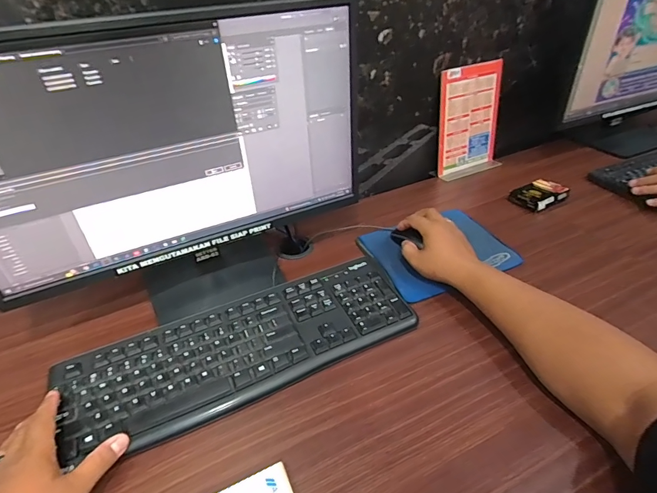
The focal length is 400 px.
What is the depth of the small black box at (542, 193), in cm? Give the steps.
Edge pixels: (508, 199), (569, 189)
True size ≈ 11.8 cm
Size in pixels = √((569 − 508)² + (199 − 189)²) = 62 px
Distance = focal length × true size / size in pixels = 400 × 11.8 / 62 = 76.1 cm
